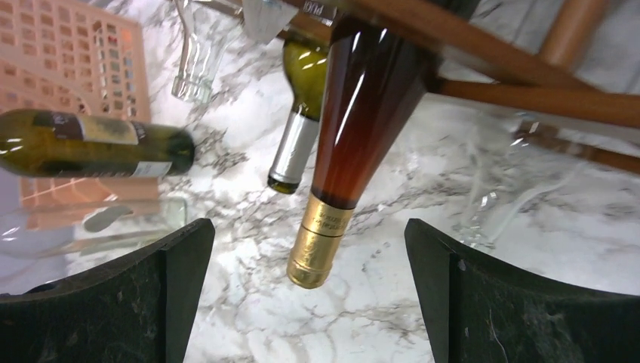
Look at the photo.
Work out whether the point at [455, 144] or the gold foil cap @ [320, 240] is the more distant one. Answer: The point at [455, 144].
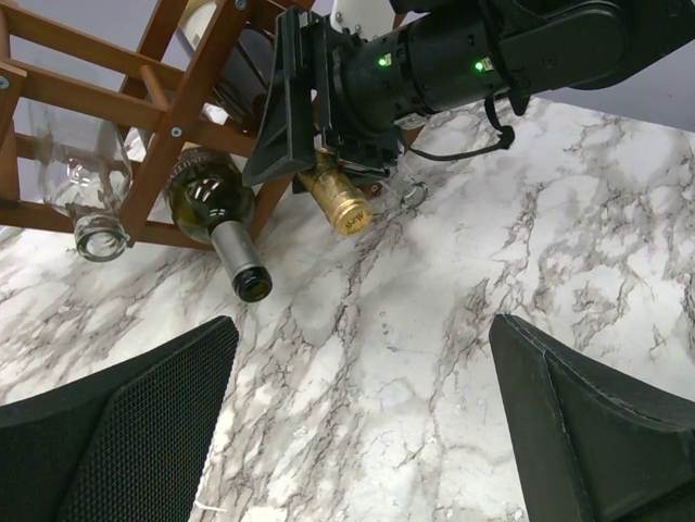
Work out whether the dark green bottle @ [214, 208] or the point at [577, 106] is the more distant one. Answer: The point at [577, 106].
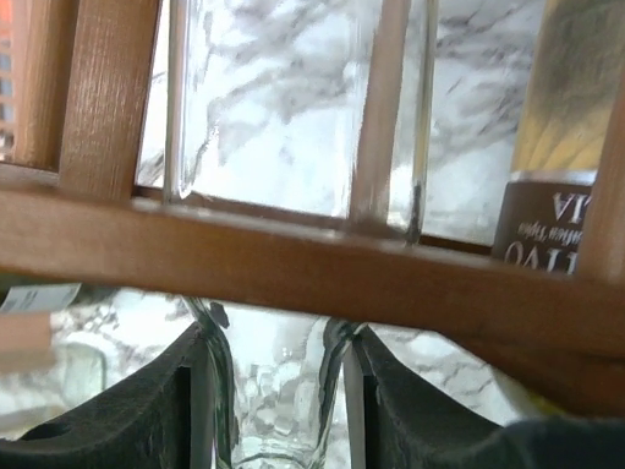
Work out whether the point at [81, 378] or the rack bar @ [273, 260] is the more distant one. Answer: The point at [81, 378].
